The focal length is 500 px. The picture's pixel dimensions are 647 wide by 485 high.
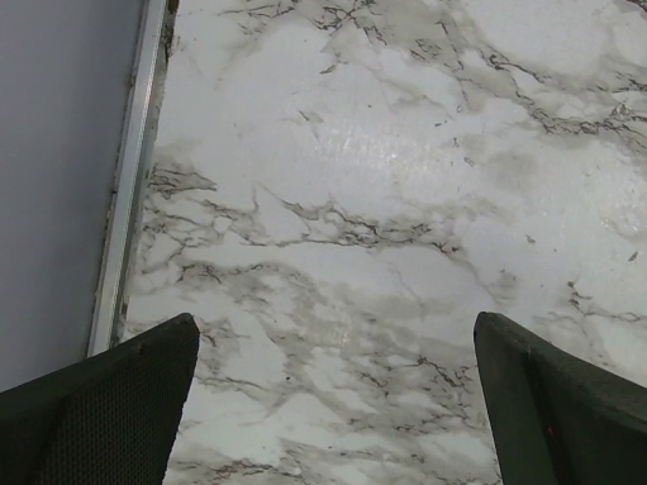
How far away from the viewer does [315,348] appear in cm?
28.7

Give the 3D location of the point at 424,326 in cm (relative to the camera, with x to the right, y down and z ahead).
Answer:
(5.7, 4.7, 27.5)

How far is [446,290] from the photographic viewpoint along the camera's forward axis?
272 millimetres

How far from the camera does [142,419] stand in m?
0.11

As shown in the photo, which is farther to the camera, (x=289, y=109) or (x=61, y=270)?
(x=61, y=270)

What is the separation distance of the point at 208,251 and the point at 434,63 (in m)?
0.16

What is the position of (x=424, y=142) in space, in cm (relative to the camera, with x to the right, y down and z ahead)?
(5.5, -5.4, 26.8)

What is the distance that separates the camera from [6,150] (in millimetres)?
245

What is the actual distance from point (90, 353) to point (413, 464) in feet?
0.71

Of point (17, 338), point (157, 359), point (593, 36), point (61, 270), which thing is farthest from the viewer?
point (61, 270)

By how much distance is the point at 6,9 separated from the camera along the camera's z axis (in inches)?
8.97

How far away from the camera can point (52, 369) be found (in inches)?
12.46

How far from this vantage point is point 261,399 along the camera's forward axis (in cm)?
29.5

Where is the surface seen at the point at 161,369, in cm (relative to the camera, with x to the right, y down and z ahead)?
(-3.9, 3.1, 12.2)

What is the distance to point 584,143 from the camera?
0.833 ft

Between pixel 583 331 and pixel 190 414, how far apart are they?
0.768 feet

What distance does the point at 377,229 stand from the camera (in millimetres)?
275

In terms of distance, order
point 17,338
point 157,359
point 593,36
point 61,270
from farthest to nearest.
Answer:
point 61,270 → point 17,338 → point 593,36 → point 157,359

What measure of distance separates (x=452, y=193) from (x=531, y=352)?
174 millimetres

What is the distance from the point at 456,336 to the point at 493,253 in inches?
1.98

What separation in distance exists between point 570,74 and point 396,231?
0.12 metres

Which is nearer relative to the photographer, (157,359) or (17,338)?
(157,359)
